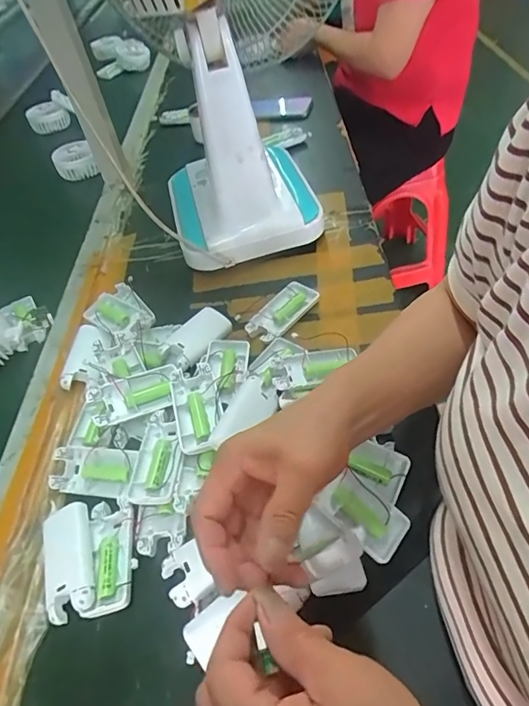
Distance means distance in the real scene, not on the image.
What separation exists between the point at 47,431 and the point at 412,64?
3.514 ft

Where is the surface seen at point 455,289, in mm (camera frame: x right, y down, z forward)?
(146, -49, 359)

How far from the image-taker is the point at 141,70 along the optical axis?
1.366m

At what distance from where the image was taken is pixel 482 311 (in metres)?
0.281

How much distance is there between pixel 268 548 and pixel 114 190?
761 millimetres

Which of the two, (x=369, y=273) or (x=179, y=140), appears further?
(x=179, y=140)

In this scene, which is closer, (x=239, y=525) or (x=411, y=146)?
(x=239, y=525)

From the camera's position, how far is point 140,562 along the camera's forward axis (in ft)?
1.297

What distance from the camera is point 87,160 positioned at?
34.87 inches

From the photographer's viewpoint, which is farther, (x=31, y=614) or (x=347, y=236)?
(x=347, y=236)

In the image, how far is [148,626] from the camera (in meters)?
0.371

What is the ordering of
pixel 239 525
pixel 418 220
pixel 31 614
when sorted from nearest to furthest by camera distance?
pixel 239 525, pixel 31 614, pixel 418 220

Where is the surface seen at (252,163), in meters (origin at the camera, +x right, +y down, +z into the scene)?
(-0.015, -0.232, 0.575)

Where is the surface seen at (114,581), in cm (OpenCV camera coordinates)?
(-12.4, 18.8, 38.8)

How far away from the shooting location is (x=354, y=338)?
52.2cm

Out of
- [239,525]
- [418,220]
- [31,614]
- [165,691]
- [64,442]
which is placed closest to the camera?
[239,525]

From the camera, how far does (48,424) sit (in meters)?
0.503

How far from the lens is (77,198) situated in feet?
2.963

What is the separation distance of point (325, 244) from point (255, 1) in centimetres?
29.3

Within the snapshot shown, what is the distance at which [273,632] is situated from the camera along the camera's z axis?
8.89 inches

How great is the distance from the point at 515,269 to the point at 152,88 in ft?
4.018

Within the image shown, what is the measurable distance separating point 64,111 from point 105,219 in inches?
19.79

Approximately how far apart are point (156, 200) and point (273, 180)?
0.317m
